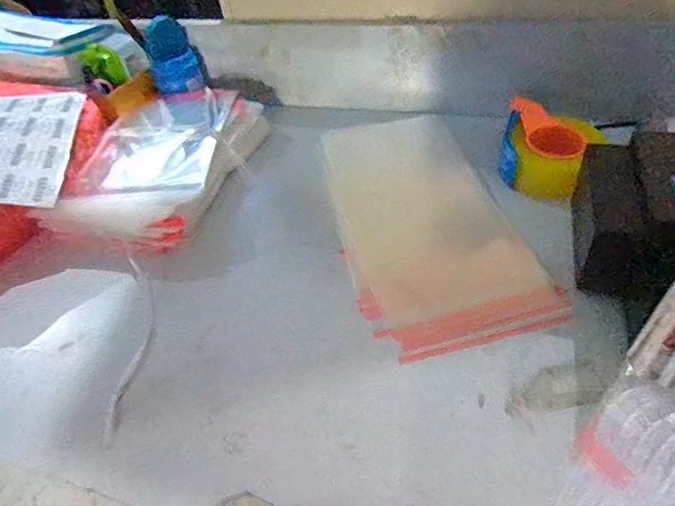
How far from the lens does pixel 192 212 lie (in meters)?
0.65

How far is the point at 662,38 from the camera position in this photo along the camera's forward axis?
683 mm

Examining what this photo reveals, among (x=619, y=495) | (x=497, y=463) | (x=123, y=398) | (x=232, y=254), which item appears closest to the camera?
(x=619, y=495)

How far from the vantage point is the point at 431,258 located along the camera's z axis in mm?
617

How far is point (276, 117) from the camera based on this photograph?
0.89m

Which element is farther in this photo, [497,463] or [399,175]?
[399,175]

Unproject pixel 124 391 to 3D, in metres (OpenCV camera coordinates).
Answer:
(-0.223, 0.145, 0.518)

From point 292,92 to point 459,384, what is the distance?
0.62 metres

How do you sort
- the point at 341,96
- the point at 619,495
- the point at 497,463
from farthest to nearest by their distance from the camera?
the point at 341,96 > the point at 497,463 > the point at 619,495

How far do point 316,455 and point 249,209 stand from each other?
37.1cm

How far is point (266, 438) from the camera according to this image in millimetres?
474

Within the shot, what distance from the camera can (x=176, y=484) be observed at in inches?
17.64

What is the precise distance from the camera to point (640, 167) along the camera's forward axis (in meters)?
0.53

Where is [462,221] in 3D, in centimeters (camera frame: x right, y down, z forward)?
(16.5, -4.2, 65.4)

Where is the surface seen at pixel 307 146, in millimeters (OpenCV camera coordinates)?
(-50, -175, 811)

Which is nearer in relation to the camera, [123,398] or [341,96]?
[123,398]

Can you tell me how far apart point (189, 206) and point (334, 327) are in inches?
10.06

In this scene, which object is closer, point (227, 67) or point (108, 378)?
point (108, 378)

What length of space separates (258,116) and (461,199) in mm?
381

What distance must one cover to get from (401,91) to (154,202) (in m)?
0.45

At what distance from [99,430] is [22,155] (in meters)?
0.41

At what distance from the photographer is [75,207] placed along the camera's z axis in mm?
648

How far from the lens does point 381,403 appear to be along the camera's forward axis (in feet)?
1.60
